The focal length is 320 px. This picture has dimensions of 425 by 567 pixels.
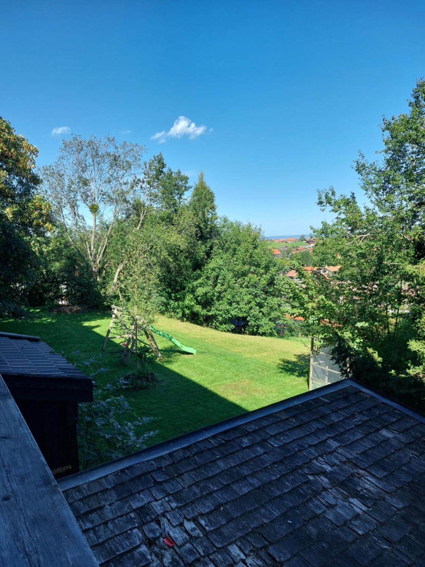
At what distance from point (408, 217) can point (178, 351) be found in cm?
1095

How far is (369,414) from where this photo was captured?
3.86 m

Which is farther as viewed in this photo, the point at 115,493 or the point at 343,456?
the point at 343,456

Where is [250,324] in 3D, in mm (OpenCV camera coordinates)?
(2871, 3062, 24266)

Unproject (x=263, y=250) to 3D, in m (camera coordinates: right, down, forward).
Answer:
(4.15, -2.66, 26.19)

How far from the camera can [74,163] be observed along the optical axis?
22.7 m

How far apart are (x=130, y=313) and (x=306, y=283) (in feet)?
20.9

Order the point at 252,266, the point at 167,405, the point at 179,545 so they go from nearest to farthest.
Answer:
the point at 179,545
the point at 167,405
the point at 252,266

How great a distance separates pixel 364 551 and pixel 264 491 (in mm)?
760

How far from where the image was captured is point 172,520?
2316mm

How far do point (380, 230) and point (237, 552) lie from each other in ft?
34.9

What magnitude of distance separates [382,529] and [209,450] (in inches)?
57.0

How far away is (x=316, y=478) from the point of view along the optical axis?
283cm

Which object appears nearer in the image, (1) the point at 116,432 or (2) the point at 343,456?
(2) the point at 343,456

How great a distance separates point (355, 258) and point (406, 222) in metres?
2.48

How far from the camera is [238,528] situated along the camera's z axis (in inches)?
90.1

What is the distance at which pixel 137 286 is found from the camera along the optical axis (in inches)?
473

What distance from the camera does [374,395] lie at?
14.0ft

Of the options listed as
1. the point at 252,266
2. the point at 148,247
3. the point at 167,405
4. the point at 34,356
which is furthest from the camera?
the point at 252,266

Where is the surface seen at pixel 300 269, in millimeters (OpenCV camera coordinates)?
(2858, -456, 10539)

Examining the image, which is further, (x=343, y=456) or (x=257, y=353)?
(x=257, y=353)

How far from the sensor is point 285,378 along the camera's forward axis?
13078 millimetres

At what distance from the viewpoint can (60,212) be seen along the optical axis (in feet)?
76.4
